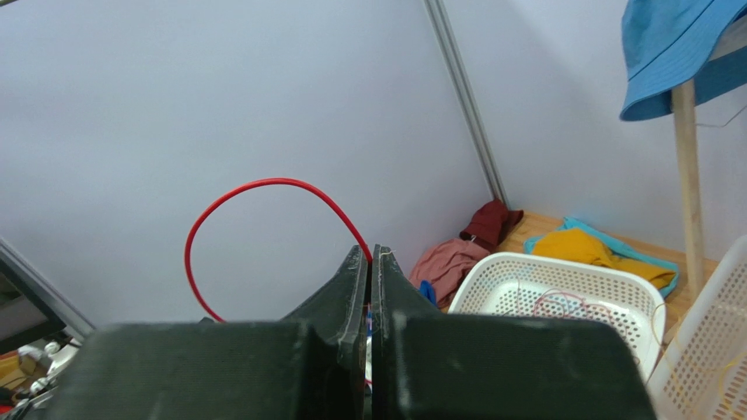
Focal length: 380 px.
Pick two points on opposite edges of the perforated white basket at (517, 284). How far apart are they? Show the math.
Real span ≈ 35.2 cm
Edge pixels: (472, 270), (662, 335)
Apparent span = √((662 - 472)² + (335 - 270)²) = 201 px
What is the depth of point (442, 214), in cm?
109.0
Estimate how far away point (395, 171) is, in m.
0.979
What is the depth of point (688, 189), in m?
0.533
